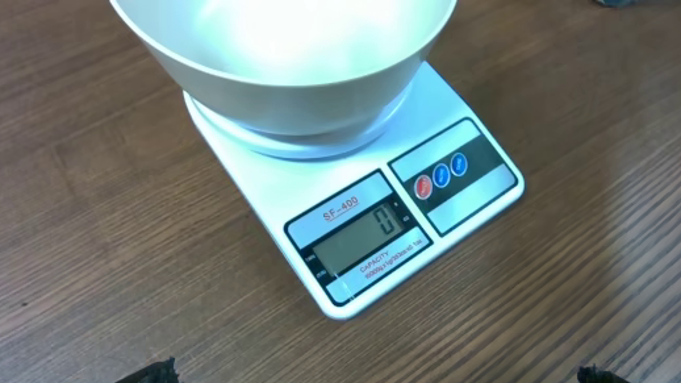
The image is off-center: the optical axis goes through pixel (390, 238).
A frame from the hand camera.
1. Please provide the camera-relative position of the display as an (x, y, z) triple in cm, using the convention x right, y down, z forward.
-2.1, 0.3, 24.0
